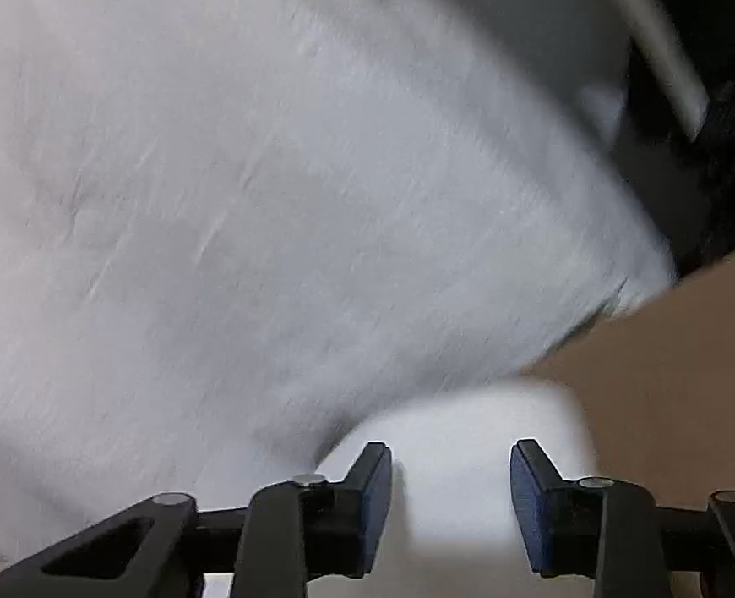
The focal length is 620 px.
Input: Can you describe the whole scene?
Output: A large pale grey-white surface with light creases fills much of the view, and a blurry white object with a rounded edge sits near the bottom. Two black gripper fingers reach in from the lower edge, a plain brown surface is at the right, and the upper right corner is dark.
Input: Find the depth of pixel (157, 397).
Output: 51 cm
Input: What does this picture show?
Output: A black two-fingered gripper is held over a smooth white object, with a large pale, slightly wrinkled surface behind it and a brown surface to the right.
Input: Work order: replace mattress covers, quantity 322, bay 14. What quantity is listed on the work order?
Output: The work order lists a quantity of 322.
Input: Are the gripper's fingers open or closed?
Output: Open, with a gap between them.
